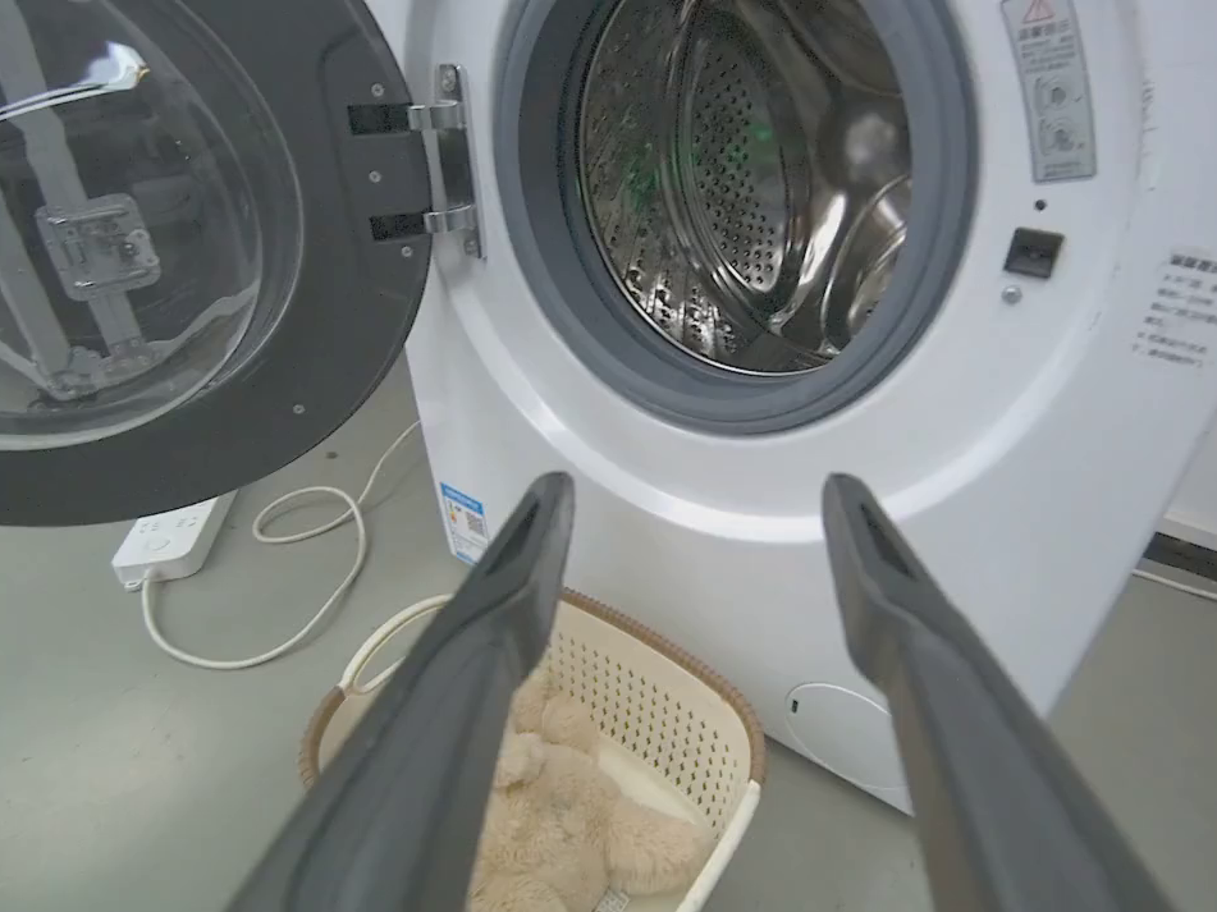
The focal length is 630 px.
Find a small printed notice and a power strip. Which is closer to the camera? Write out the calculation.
Small printed notice: pixel (1190, 302), depth ≈ 26.3 cm
Power strip: pixel (167, 545), depth ≈ 76.8 cm
Compare the depths: 26.3 < 76.8
Closer: small printed notice
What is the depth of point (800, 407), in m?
0.415
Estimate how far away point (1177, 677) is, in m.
0.676
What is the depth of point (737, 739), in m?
0.463
